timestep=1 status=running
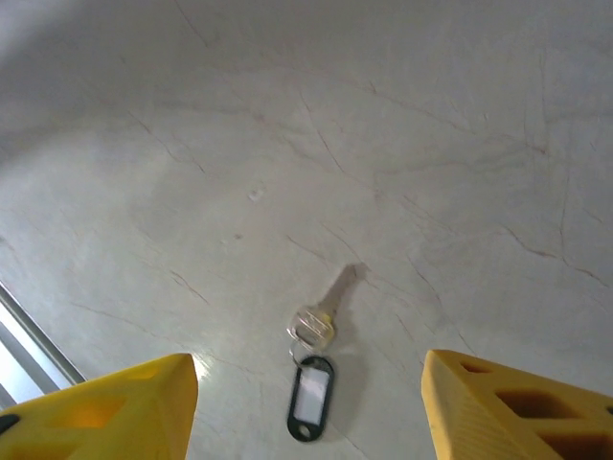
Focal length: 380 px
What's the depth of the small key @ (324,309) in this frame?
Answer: ~21.4 centimetres.
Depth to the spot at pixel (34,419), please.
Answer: ~6.3 centimetres.
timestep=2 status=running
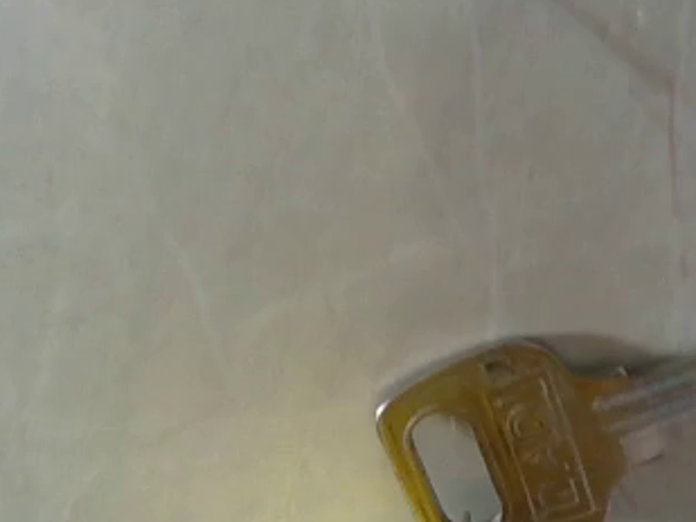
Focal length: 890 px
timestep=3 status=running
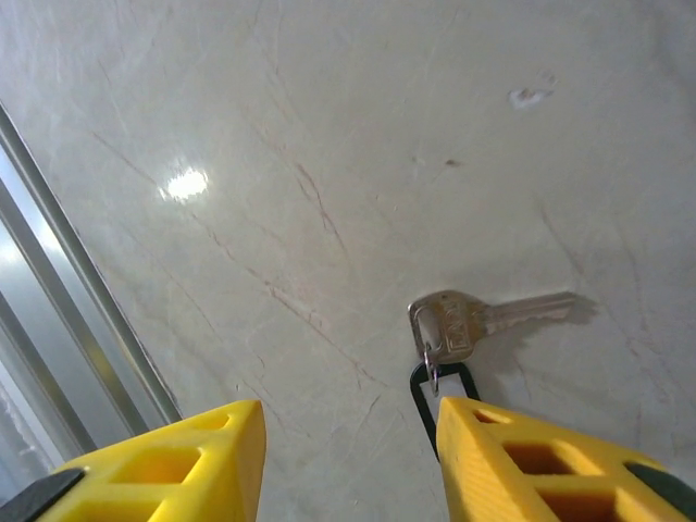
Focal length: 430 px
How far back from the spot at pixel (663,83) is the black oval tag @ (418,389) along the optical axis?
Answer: ~3.5 centimetres.
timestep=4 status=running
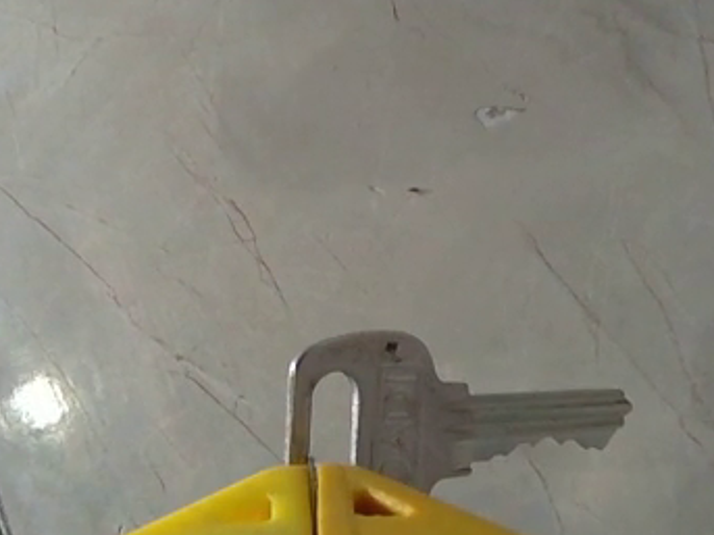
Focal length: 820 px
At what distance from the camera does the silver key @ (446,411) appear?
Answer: ~10.4 centimetres.
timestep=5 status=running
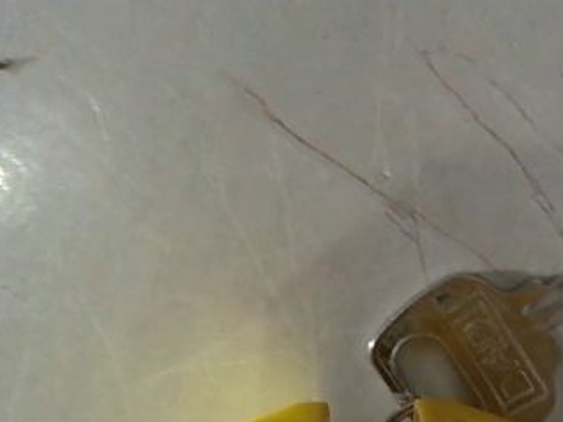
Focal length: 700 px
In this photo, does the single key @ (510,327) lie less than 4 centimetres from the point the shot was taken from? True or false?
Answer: False.
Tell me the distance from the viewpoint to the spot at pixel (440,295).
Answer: ~9.0 centimetres.
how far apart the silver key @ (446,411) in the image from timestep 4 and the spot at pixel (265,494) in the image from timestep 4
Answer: ~2.9 centimetres.
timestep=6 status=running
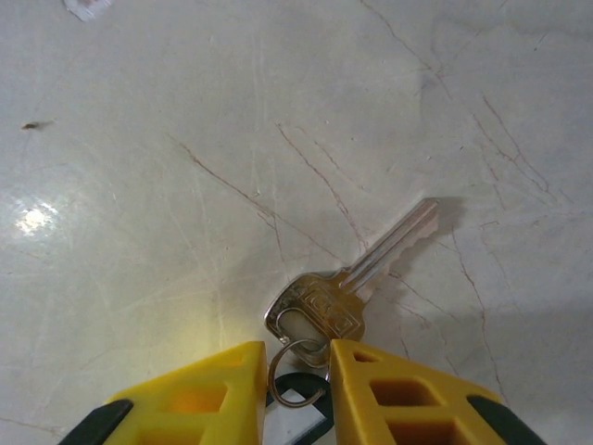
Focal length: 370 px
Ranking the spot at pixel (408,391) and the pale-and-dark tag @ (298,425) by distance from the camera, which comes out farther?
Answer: The pale-and-dark tag @ (298,425).
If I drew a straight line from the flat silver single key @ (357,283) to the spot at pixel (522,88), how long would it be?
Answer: ~6.1 centimetres.
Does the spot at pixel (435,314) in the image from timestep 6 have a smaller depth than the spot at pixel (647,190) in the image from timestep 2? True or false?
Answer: False.
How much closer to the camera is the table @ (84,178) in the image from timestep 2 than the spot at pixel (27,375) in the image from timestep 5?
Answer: 2.3 centimetres.
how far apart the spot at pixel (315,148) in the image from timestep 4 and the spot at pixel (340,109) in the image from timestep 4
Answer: ~1.2 centimetres.
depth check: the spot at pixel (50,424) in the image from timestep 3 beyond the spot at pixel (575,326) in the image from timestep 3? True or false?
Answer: True.
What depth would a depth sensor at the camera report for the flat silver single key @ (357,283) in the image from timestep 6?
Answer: ~9.4 centimetres.
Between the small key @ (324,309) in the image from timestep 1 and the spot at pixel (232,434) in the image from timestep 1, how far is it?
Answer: ~9.2 centimetres.
